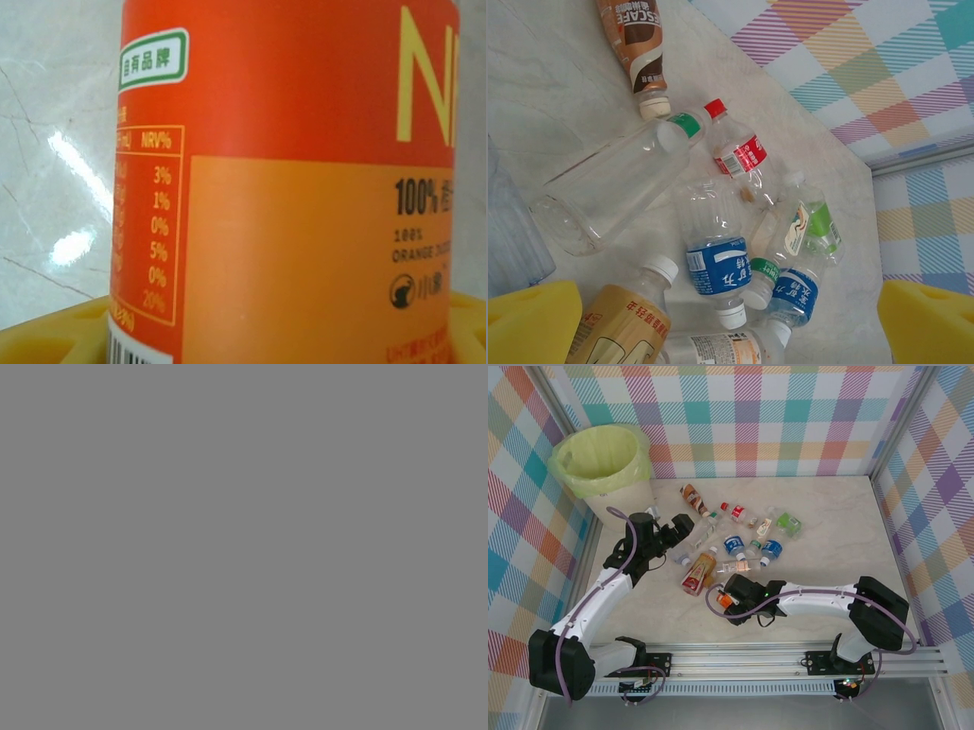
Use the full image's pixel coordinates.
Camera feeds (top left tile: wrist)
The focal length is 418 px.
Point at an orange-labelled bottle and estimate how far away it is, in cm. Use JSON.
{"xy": [287, 108], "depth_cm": 4.9}
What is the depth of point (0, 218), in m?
0.14
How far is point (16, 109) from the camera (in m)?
0.14
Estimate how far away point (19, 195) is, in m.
0.14
